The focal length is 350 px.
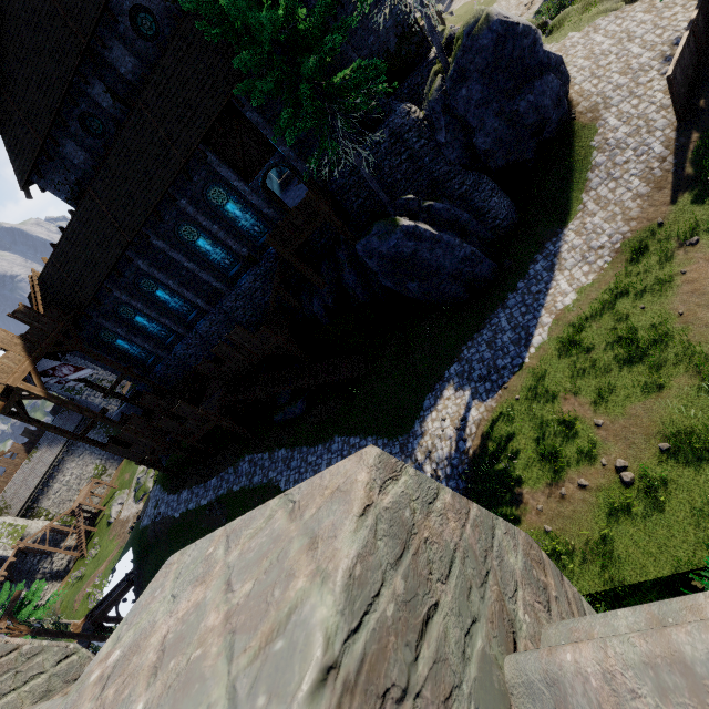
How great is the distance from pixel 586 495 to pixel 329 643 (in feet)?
41.3

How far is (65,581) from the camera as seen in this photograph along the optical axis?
3997cm

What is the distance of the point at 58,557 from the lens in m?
41.0

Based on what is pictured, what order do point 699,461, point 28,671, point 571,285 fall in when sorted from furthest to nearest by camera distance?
point 571,285
point 699,461
point 28,671

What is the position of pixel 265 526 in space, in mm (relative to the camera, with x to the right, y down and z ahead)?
(-312, 602, 1238)

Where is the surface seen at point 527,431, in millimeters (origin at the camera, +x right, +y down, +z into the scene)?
(6262, 2781, 12805)

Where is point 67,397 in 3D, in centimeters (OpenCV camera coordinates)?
(-4108, 609, 5066)

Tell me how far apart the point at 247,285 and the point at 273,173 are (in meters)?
12.9

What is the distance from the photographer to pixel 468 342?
1714cm

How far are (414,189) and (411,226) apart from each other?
4.20m

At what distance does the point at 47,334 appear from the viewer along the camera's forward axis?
2100 centimetres

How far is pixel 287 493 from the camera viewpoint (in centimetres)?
134

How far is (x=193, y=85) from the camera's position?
16.5 metres

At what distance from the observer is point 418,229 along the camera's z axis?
1595 cm

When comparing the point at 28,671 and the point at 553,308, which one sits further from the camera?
the point at 553,308

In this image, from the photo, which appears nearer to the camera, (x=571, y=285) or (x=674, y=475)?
(x=674, y=475)

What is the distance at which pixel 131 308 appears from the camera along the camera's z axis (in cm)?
2403

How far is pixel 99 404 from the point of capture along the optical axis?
165 feet

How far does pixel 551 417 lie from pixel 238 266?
1877 centimetres

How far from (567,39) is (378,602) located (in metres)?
29.2

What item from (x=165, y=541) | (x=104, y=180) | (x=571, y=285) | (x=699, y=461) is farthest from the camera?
(x=165, y=541)

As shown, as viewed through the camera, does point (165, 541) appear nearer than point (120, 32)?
No

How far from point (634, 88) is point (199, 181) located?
21029 mm
